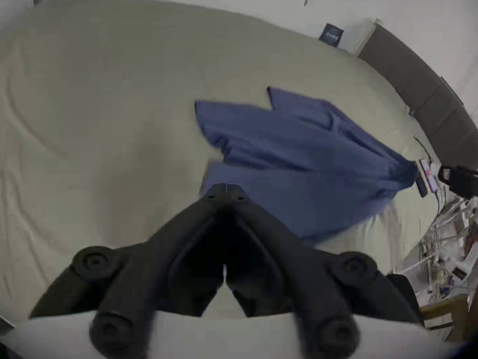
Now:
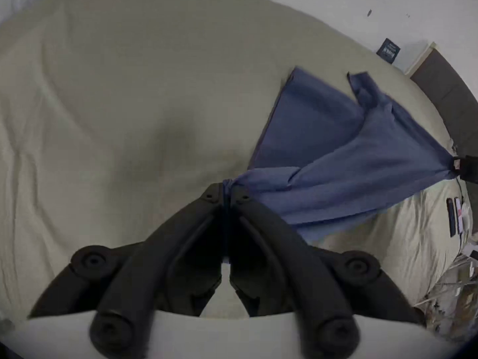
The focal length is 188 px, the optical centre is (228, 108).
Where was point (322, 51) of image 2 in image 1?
[250, 49]
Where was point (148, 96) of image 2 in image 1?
[90, 115]
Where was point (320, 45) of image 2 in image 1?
[250, 43]
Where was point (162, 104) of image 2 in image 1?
[101, 119]
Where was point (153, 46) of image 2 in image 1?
[93, 72]
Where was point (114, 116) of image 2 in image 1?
[67, 134]
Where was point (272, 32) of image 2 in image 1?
[201, 40]
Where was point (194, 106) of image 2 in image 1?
[125, 117]
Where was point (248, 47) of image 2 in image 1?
[174, 59]
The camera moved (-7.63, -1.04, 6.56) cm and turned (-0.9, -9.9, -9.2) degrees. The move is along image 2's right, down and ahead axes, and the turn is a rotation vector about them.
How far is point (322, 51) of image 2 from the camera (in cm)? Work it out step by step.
In image 1: (250, 49)
Lens distortion: too large to triangulate
Depth ≈ 51.1 cm
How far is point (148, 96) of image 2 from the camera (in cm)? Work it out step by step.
In image 1: (90, 115)
Lens distortion: too large to triangulate
Depth ≈ 23.4 cm
